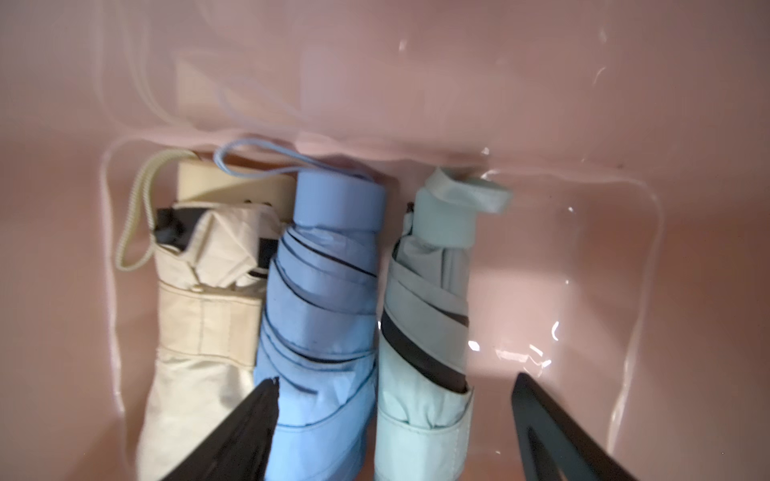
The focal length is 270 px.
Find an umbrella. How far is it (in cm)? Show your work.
Pixel: (426, 393)
Endpoints: (381, 319), (467, 334)
Span in the image = √((467 − 381)² + (334 − 319)²) = 87 px
Physical span ≈ 4.1 cm
Depth = focal length × physical span / span in the image = 270 × 4.1 / 87 = 12.7 cm
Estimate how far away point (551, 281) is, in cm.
16.7
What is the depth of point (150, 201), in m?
0.13
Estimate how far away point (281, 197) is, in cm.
13.1
